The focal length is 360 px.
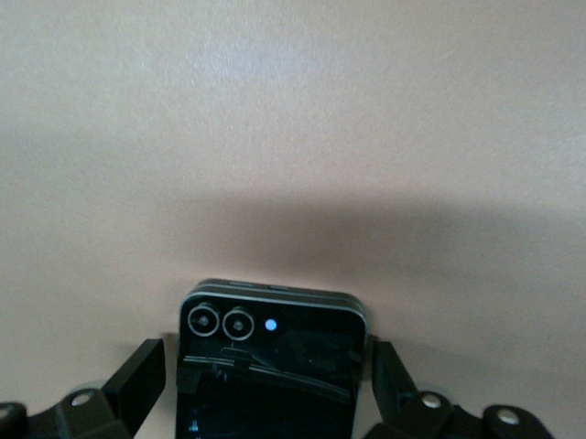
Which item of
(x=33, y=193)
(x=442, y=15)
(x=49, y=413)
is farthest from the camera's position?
(x=33, y=193)

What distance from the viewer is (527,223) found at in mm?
135

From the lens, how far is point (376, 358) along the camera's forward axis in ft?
0.453

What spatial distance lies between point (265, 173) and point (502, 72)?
9.4 centimetres

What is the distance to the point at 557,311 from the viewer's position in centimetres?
14.0

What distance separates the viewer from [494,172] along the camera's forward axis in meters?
0.132

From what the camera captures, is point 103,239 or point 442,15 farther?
point 103,239

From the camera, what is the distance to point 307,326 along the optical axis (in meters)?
0.132

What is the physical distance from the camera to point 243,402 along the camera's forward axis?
136mm

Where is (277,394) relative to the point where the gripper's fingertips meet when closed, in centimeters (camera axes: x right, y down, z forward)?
(0.4, 0.7, -2.9)

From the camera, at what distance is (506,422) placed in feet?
0.307

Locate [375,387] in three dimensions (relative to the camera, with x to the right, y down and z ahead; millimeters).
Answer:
(32, 65, 138)

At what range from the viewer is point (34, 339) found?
0.158 meters

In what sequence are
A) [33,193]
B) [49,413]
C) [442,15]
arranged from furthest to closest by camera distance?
[33,193] → [442,15] → [49,413]

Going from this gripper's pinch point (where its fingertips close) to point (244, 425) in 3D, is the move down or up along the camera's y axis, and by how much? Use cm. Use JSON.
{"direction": "down", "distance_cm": 2.1}

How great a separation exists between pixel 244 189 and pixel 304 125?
1.34 inches

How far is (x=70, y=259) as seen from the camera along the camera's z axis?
15.0cm

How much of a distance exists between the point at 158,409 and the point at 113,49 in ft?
0.502

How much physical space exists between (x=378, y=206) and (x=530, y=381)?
98 mm

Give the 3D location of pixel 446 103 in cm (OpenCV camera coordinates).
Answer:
(5.6, -4.3, 13.0)

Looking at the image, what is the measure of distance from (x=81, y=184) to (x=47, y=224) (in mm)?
24

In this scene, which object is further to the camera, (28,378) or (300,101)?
(28,378)

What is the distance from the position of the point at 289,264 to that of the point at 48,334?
0.113m

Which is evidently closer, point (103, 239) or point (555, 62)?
point (555, 62)

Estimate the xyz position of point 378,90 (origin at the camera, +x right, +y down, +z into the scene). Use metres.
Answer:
(0.031, -0.048, 0.130)

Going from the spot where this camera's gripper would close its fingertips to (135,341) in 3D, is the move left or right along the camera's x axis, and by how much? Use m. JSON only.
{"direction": "left", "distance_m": 0.059}

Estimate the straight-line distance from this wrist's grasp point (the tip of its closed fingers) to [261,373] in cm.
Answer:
3.0
